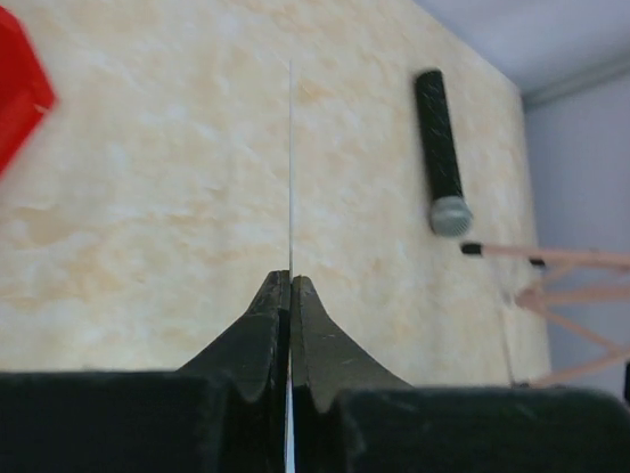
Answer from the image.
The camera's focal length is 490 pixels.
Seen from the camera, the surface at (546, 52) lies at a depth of 873 millimeters.
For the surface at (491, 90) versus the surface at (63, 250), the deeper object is the surface at (491, 90).
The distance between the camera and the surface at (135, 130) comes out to 389 millimeters.
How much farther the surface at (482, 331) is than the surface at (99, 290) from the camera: 342 millimeters.
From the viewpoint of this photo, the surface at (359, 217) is 561 millimeters away.
